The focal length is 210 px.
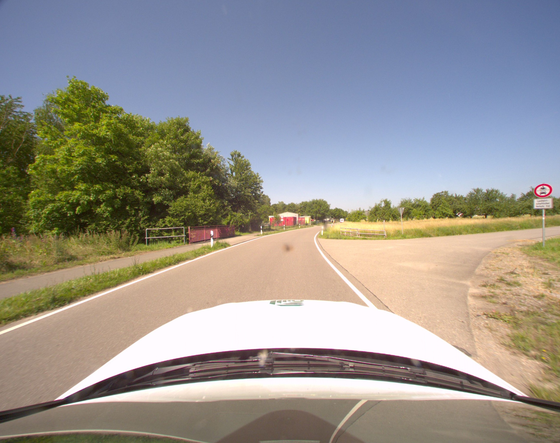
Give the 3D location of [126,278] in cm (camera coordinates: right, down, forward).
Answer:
(-420, 153, 558)

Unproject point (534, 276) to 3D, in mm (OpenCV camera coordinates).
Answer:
(6541, 1434, 5460)

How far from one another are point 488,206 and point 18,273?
75555 mm

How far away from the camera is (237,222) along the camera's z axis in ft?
92.1

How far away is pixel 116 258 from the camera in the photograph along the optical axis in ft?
29.7

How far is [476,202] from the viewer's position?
5534cm

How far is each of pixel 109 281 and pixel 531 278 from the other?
10.7 meters

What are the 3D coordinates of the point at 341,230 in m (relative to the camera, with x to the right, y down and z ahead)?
(7.74, 1.35, 28.07)

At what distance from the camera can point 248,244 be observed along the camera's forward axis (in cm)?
1454

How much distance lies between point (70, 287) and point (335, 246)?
11.5m

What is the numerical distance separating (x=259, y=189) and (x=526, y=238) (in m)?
27.9

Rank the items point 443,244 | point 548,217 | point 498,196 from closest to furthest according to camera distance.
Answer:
point 443,244 → point 548,217 → point 498,196

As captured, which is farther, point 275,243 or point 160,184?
point 160,184

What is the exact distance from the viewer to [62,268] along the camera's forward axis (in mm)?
7080

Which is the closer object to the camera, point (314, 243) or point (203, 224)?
point (314, 243)

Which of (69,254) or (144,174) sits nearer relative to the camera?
(69,254)

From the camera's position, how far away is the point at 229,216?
96.5ft

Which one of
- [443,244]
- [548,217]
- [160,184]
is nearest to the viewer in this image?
[443,244]

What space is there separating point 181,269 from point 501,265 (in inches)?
408

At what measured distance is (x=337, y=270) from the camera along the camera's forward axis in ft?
21.5

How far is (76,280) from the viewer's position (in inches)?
209

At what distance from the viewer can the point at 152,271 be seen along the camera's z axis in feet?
22.0

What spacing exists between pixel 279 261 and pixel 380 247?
7.01 metres
